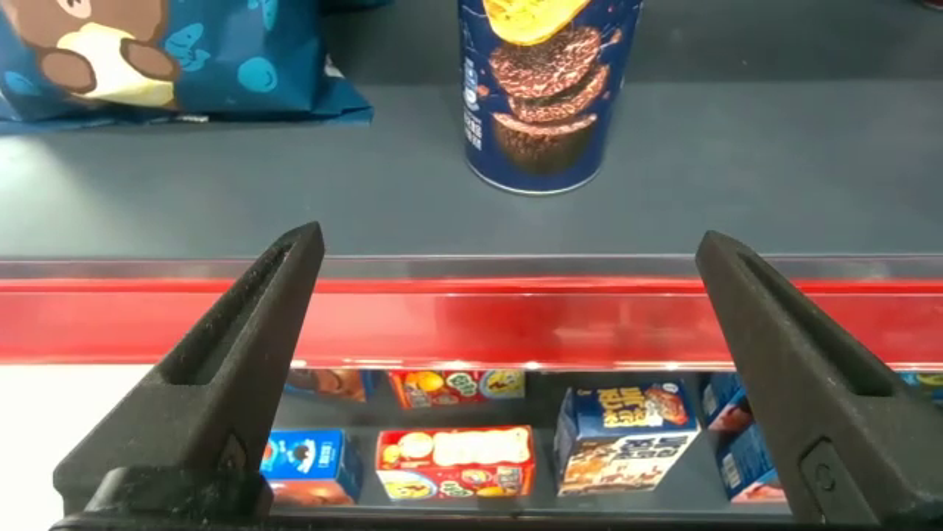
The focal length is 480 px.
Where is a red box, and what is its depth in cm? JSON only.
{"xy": [460, 462], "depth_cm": 44.8}
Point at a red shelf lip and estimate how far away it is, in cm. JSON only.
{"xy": [554, 323], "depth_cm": 19.3}
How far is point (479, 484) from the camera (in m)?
0.472
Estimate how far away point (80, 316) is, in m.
0.200
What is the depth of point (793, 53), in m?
0.286
